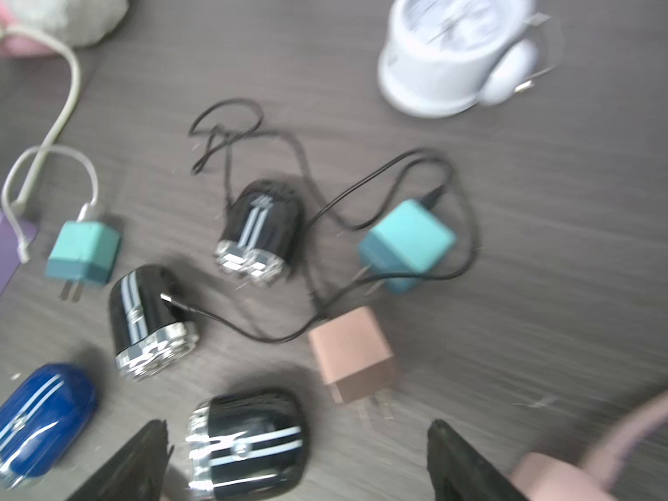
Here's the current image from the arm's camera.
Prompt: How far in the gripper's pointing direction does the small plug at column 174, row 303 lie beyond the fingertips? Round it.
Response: About 11 centimeters, forward only.

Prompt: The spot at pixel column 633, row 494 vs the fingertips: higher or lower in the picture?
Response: In the picture, the spot at pixel column 633, row 494 appears lower than the fingertips.

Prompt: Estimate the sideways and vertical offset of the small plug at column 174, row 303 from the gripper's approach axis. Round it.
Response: To line the gripper up with the small plug at column 174, row 303 in its own frame, it should move 10 centimeters to the left and 3 centimeters down.

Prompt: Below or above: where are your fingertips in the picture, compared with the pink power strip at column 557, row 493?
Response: In the picture, the fingertips are above the pink power strip at column 557, row 493.

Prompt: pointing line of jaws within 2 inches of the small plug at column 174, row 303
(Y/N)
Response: N.

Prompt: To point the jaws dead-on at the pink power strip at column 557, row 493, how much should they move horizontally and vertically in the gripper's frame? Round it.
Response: The in-plane displacement from the gripper axis to the pink power strip at column 557, row 493 amounts to 11 centimeters to the right and 6 centimeters down.

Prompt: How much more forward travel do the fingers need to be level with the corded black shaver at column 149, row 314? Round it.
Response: The corded black shaver at column 149, row 314 is 10 centimeters ahead.

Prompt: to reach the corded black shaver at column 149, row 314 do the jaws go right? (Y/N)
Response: N.

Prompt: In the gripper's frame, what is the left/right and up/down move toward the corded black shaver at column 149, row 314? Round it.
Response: You'd move 11 centimeters to the left and 3 centimeters down.

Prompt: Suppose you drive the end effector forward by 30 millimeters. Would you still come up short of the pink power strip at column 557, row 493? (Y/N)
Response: N.

